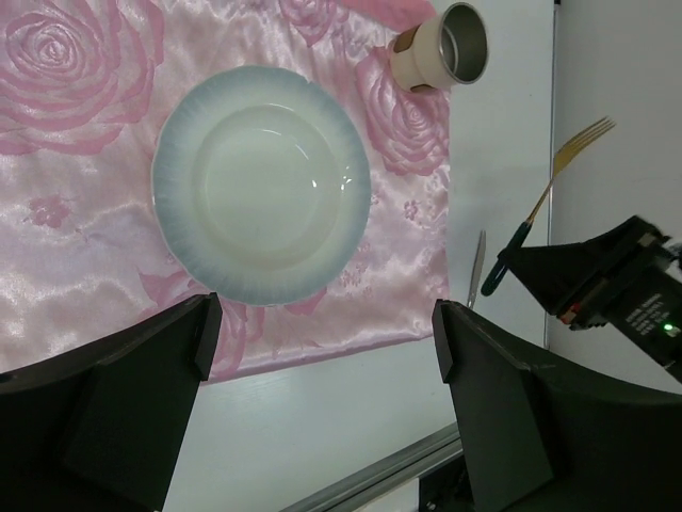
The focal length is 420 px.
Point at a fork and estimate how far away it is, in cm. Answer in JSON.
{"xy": [519, 235], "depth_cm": 40.9}
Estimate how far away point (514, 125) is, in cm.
61.8
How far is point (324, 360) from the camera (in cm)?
45.8
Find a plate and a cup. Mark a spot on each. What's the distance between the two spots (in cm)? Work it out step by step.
Plate: pixel (261, 187), depth ≈ 39.8 cm
Cup: pixel (441, 52), depth ≈ 40.8 cm
Difference across the image ≈ 22.0 cm
Depth difference = 40.8 - 39.8 = 1.0 cm
Distance = √(difference across the image² + depth difference²) = √(22.0² + 1.0²) = 22.0 cm
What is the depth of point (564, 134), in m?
0.72
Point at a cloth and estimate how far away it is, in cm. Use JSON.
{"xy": [96, 72], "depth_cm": 31.2}
